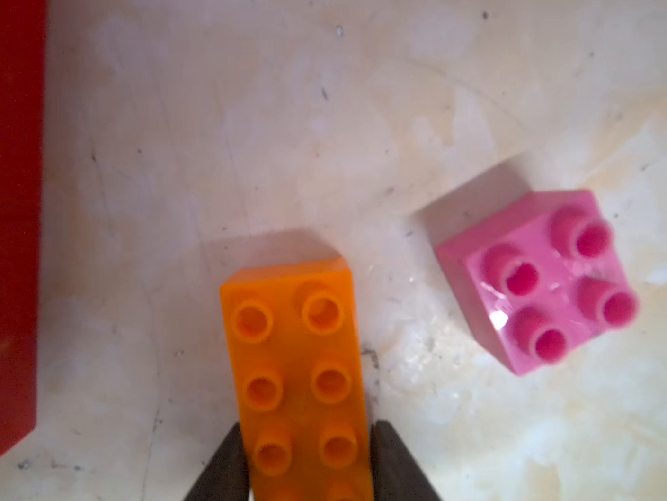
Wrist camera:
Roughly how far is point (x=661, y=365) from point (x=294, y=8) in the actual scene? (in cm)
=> Just about 14.4 cm.
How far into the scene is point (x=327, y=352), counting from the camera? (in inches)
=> Roughly 3.0 in from the viewpoint.
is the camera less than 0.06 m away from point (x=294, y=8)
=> no
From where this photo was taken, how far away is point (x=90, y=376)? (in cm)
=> Roughly 9.1 cm from the viewpoint.
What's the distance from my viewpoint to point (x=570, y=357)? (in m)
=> The camera is 0.102 m from point (x=570, y=357).
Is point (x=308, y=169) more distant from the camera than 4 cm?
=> yes
